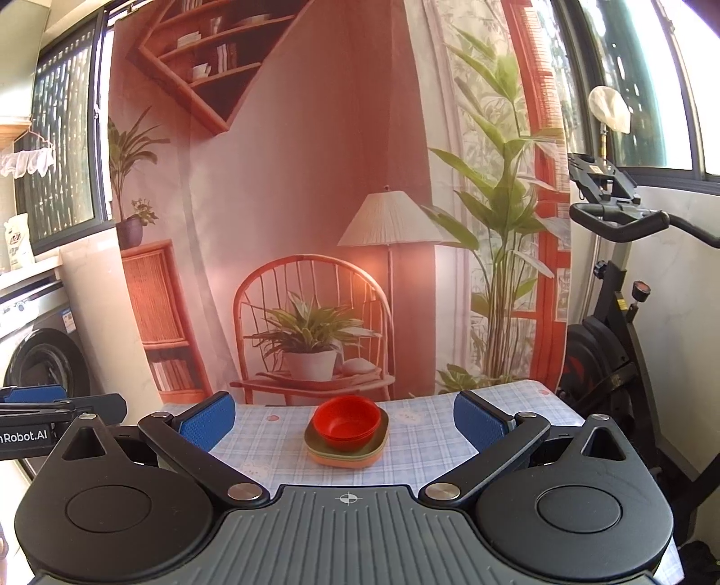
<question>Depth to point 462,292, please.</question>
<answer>approx. 0.802 m</answer>
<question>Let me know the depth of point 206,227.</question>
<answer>approx. 0.771 m</answer>
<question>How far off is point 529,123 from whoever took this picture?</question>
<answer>approx. 0.638 m</answer>
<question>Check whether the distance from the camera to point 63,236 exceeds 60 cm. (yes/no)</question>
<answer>yes</answer>
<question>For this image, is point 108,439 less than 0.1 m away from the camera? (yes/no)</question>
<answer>yes</answer>
